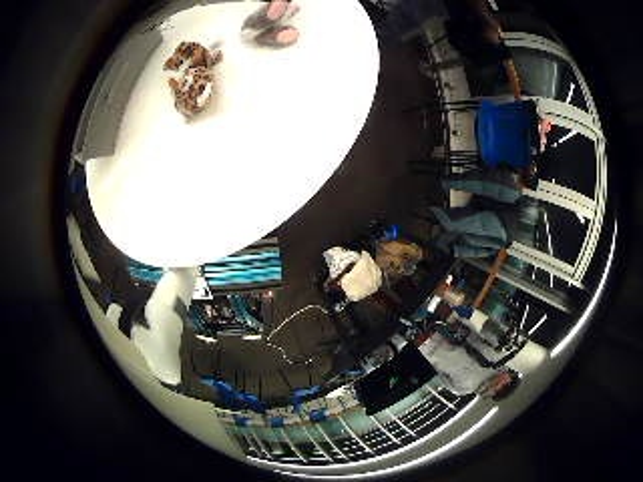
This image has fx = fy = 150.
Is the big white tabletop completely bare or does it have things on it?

It has things on it, though most of its surface is clear.

Which is nearest the camera out of the table at (242, 161) and point (414, 298)? Answer in a sentence.

Of the table at (242, 161) and point (414, 298), the lower depth value goes to the table at (242, 161).

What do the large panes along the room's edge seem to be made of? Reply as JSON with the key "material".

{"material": "glass"}

From point (316, 316), how far is the table at (242, 161)? Answer in a sentence.

The distance separating point (316, 316) and the table at (242, 161) is roughly 73.8 inches.

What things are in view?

A white table with a brown patterned item on it, blue chairs, a person, bags on the floor, a cable and large windows are in view.

Distance of point (316, 316) from the lens? Tell me briefly.

Point (316, 316) is at a depth of 59.4 inches.

Could you tell me how far apart point (310, 171) and point (213, 258) really are? Answer in a sentence.

Point (213, 258) lies at a distance from point (310, 171) of about 11.6 inches.

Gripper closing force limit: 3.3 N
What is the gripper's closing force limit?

3.3 N

